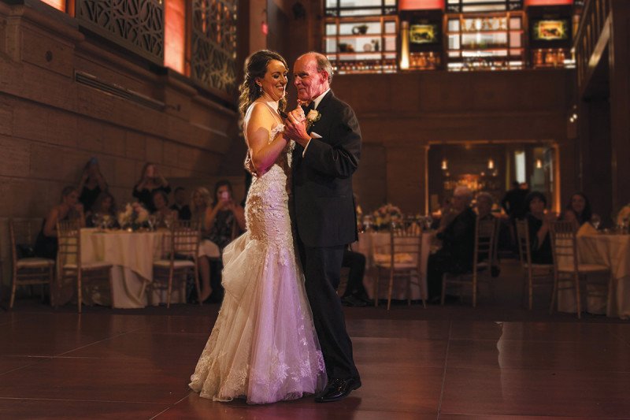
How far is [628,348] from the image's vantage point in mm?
4859

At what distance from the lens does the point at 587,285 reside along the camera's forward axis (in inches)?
282

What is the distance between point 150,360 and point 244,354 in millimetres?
1328

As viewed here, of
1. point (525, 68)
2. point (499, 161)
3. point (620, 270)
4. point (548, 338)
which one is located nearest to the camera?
point (548, 338)

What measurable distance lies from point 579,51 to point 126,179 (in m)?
9.53

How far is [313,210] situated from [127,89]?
837 cm

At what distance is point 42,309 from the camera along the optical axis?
7.25m

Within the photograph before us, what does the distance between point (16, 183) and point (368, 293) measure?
410cm

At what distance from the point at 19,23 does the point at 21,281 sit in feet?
9.33

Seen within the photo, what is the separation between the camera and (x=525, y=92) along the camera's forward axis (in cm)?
1639

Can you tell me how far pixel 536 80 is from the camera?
1634cm

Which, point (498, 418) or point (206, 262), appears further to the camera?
point (206, 262)

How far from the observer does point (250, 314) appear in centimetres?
331

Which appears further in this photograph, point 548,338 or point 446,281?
point 446,281

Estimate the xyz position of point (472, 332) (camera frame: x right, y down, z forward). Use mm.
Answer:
(1165, 906, 5559)

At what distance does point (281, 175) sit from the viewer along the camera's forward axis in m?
3.42

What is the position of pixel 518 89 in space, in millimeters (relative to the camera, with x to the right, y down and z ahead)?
(4432, -2623, 16406)

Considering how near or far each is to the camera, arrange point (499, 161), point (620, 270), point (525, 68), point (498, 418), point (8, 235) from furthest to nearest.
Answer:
point (499, 161) → point (525, 68) → point (8, 235) → point (620, 270) → point (498, 418)

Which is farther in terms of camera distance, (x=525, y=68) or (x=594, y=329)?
(x=525, y=68)

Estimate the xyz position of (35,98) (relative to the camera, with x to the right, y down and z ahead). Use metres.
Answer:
(-3.18, -1.26, 8.58)

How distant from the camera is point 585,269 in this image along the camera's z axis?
22.4ft

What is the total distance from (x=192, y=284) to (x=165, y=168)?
15.4 feet

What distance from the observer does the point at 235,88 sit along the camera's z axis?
50.4 ft
